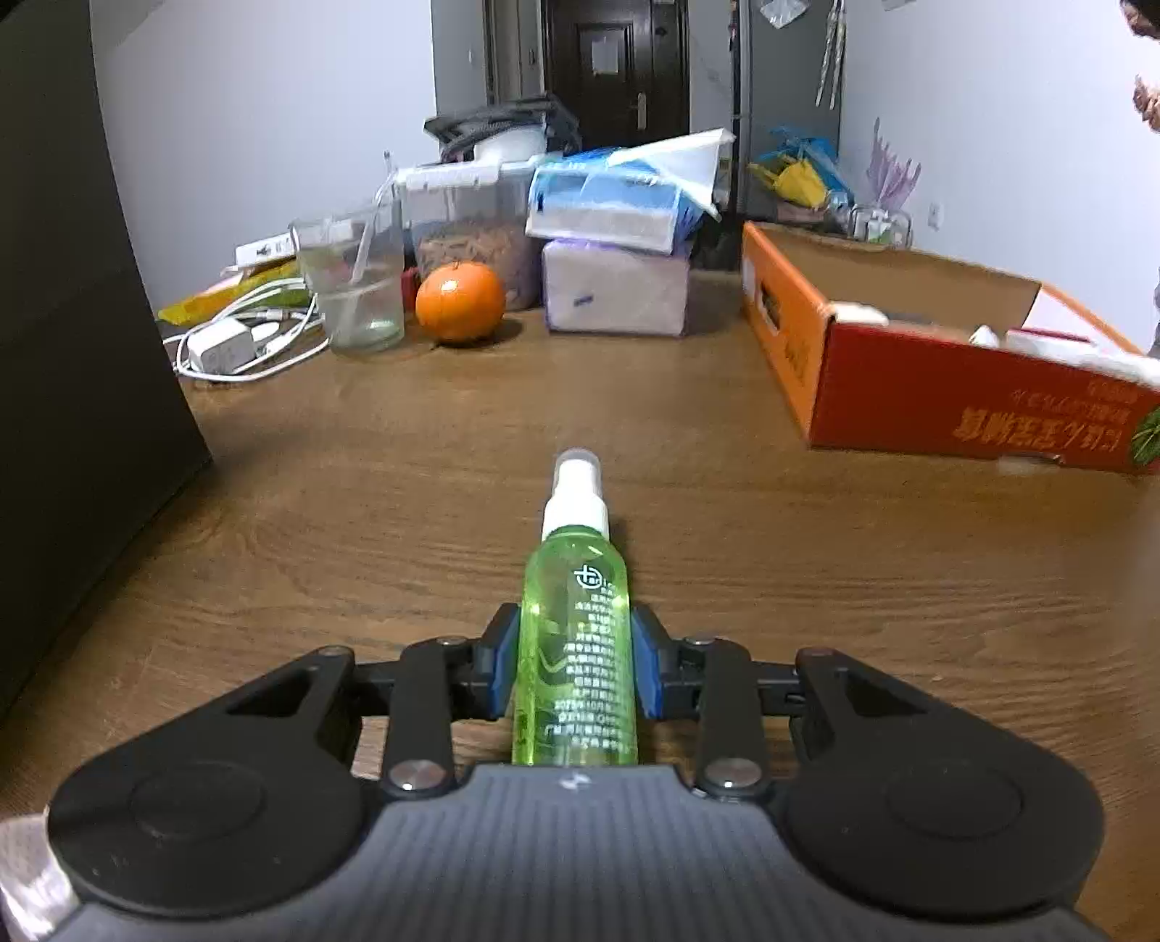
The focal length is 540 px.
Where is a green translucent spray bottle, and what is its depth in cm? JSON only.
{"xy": [573, 675], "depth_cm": 11.8}
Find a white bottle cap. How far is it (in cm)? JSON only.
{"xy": [578, 492], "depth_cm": 17.8}
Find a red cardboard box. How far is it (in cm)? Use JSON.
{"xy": [908, 384], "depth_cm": 22.5}
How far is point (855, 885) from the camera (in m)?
0.037
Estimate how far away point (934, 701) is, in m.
0.069
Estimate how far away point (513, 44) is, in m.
2.898
